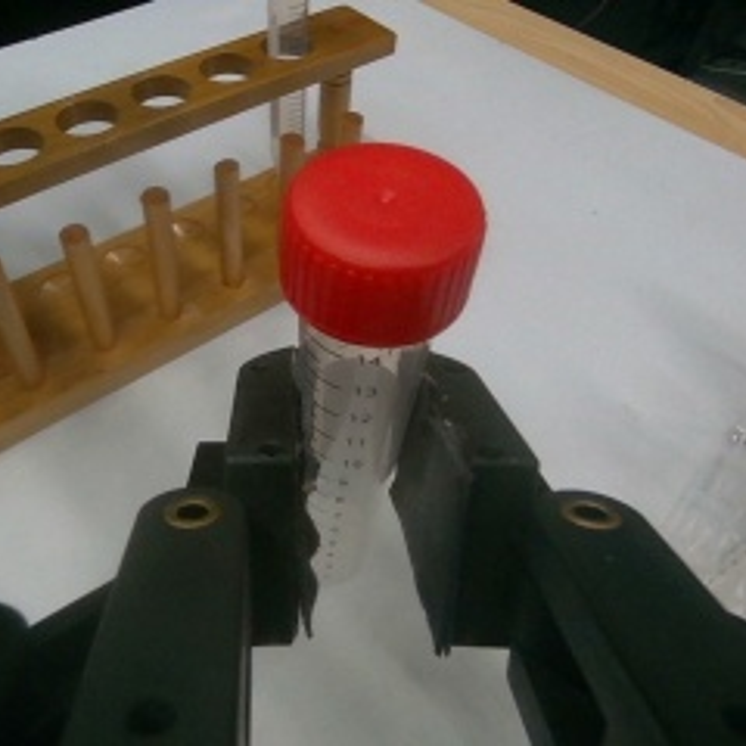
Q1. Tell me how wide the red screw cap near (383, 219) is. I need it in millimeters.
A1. 15

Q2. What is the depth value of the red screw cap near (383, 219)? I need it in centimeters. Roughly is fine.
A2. 5

